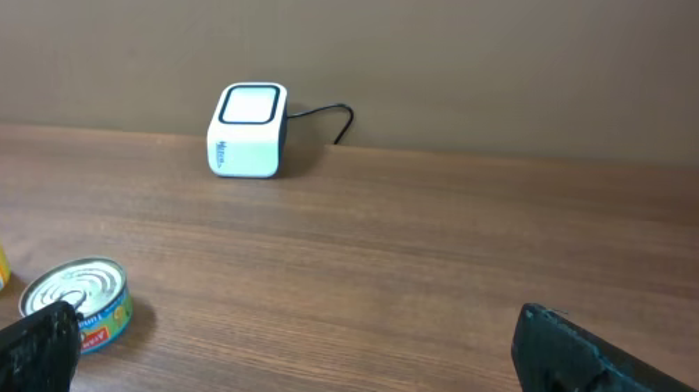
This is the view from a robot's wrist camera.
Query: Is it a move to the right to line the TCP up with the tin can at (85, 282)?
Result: No.
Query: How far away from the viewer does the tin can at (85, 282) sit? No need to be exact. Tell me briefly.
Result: Estimated at 35 centimeters.
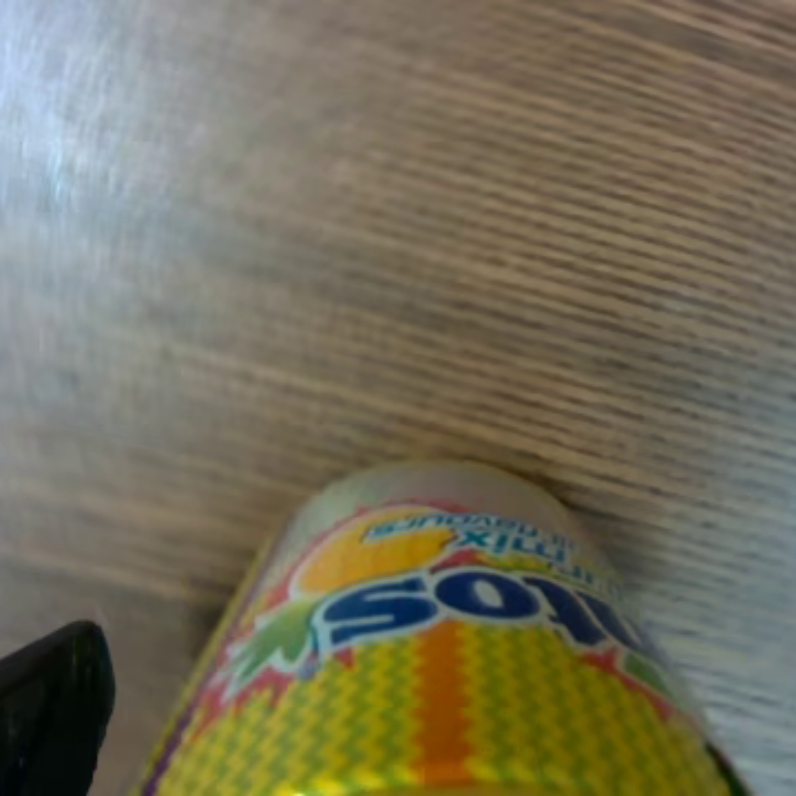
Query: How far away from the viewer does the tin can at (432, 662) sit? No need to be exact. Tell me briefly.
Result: Estimated at 6 centimeters.
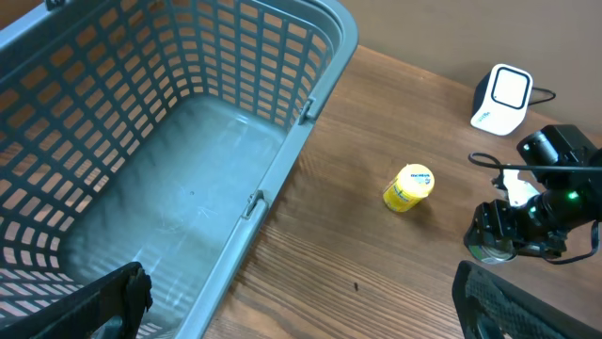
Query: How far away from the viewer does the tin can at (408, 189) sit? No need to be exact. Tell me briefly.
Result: Estimated at 48 centimeters.
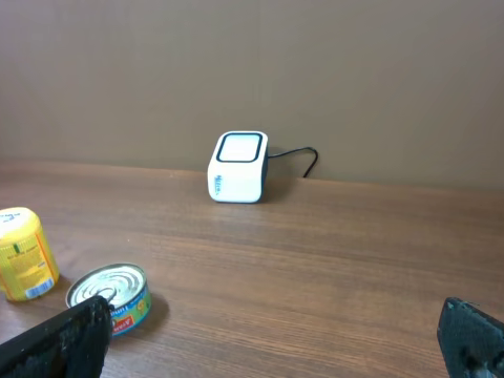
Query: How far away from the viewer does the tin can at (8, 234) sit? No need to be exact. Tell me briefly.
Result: Estimated at 34 centimeters.
